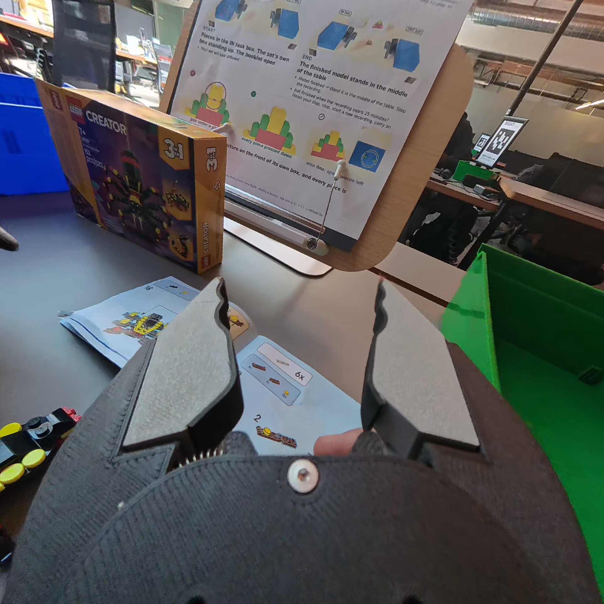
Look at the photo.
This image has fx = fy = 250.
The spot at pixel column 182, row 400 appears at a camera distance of 0.068 m.
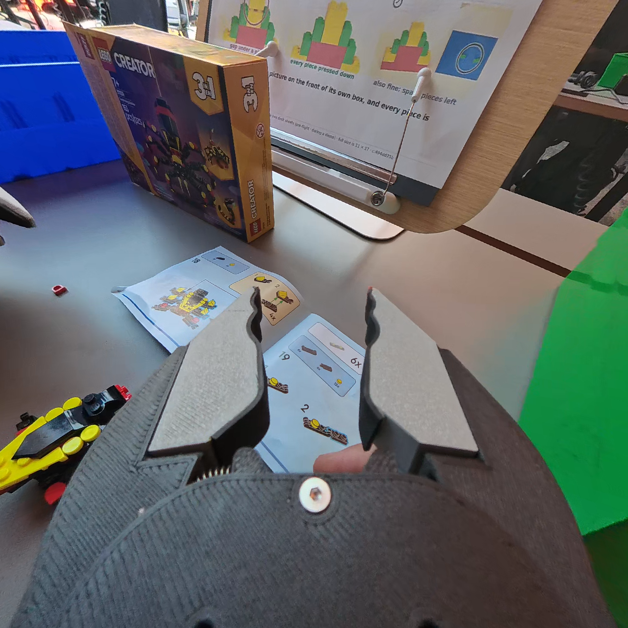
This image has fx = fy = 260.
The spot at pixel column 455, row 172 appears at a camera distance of 0.205 m.
